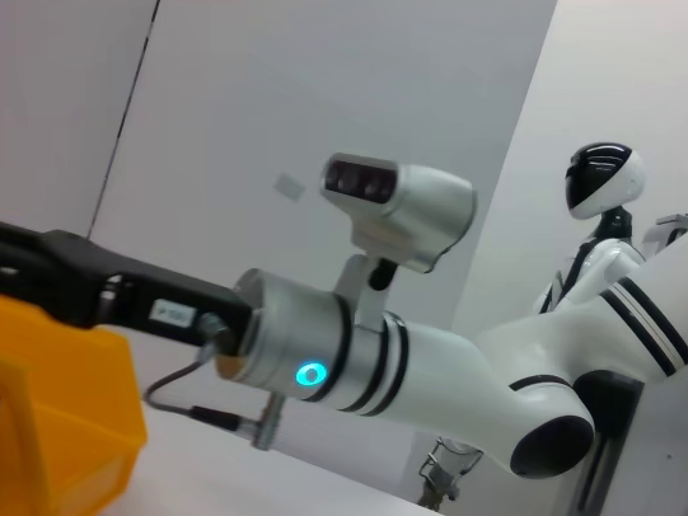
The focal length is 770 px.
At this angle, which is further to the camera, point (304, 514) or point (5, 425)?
point (304, 514)

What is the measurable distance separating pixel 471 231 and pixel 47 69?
42.8cm

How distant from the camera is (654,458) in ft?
6.265

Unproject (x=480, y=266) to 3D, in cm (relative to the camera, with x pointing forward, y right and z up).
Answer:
(259.5, 45.2, -2.8)

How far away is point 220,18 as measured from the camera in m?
0.831

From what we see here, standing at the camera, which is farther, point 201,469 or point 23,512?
point 201,469

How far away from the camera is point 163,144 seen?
0.839 meters

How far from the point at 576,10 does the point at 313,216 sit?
2058 mm

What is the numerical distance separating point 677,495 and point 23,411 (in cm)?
186.4

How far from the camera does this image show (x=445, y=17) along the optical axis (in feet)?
2.628

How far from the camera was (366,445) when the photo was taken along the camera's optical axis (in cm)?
80.8

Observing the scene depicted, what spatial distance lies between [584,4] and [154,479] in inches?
93.53

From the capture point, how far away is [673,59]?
8.333 feet

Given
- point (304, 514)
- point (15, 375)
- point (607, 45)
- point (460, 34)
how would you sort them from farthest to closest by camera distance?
point (607, 45) → point (460, 34) → point (304, 514) → point (15, 375)

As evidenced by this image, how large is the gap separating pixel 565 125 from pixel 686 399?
101.8 centimetres

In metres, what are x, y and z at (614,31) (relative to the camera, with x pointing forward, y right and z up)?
(2.555, 0.868, 0.730)

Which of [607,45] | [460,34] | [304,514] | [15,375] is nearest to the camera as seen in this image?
[15,375]

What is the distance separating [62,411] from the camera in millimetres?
518

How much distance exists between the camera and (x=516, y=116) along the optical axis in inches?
31.02

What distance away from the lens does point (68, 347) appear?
1.701 feet

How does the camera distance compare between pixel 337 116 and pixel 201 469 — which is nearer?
pixel 201 469

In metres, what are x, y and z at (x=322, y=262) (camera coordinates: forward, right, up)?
(0.817, -0.023, -0.005)

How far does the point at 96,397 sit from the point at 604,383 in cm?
166.2
